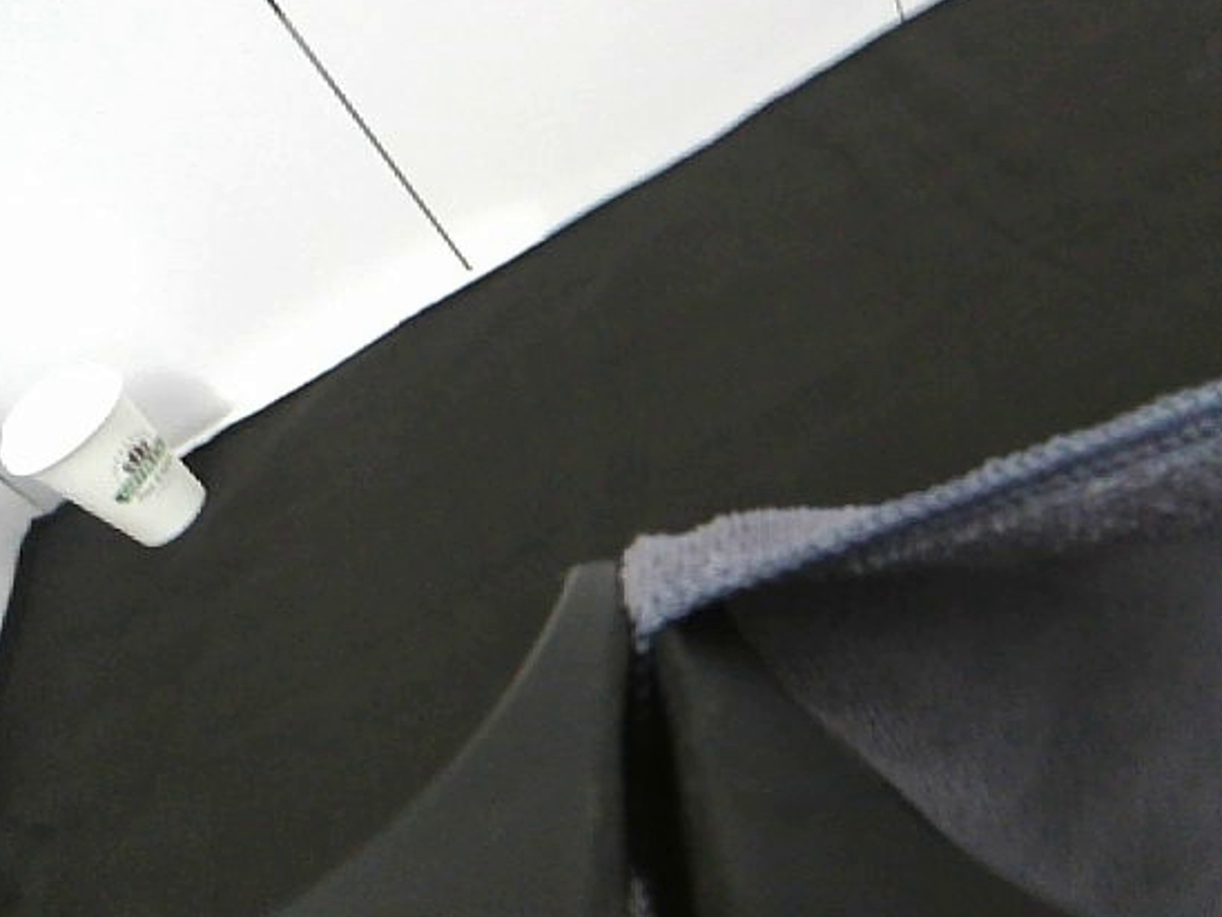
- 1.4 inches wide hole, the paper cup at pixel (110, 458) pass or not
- no
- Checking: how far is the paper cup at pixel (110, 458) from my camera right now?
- 75.3 centimeters
